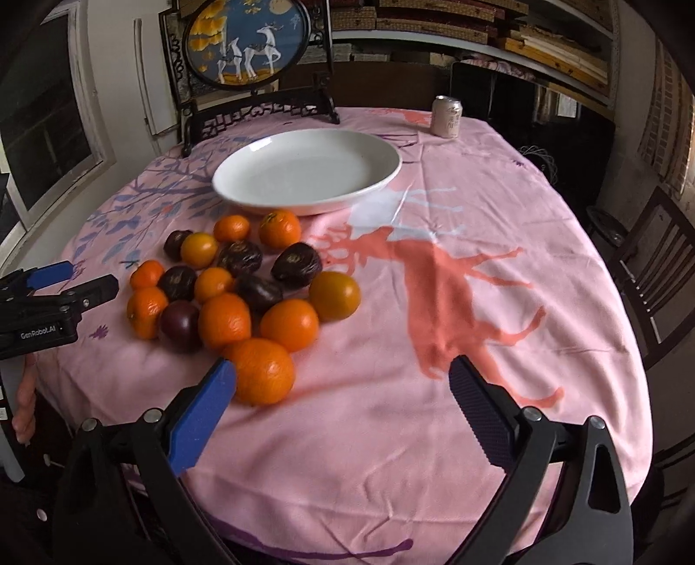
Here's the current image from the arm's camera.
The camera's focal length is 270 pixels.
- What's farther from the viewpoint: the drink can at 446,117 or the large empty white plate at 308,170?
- The drink can, by depth.
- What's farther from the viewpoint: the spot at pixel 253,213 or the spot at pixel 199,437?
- The spot at pixel 253,213, by depth.
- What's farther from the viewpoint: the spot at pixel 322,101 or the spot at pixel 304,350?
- The spot at pixel 322,101, by depth.
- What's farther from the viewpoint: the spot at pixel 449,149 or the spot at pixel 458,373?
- The spot at pixel 449,149, by depth.
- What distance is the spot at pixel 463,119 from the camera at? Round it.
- I'd estimate 60 centimetres.
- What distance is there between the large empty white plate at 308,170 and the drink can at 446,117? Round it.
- Approximately 33 centimetres.
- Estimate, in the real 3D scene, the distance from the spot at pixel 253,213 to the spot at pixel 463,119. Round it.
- They're about 67 centimetres apart.
